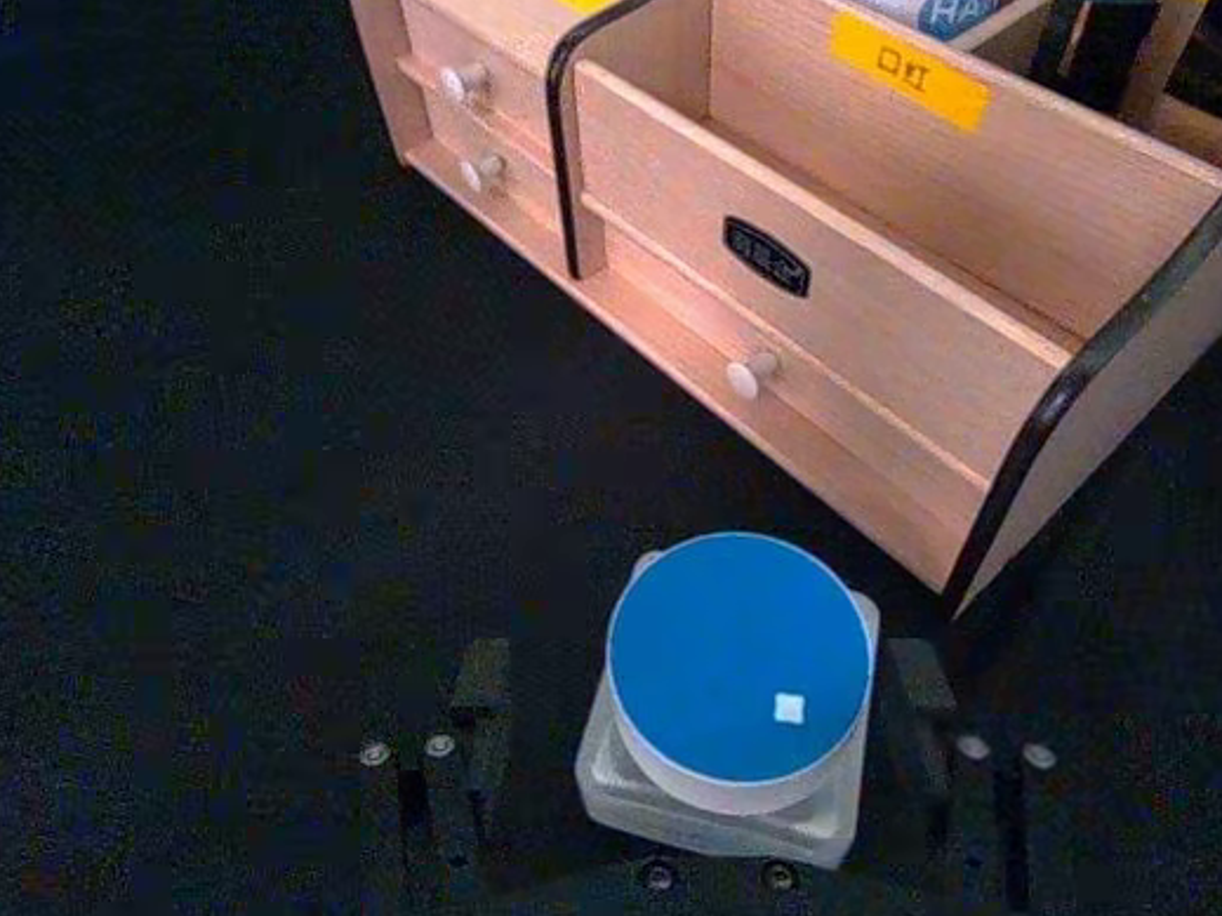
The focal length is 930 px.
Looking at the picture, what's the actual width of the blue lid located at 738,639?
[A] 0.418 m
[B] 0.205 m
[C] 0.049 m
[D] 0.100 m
C
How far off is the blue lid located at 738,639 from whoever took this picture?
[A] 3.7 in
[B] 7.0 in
B
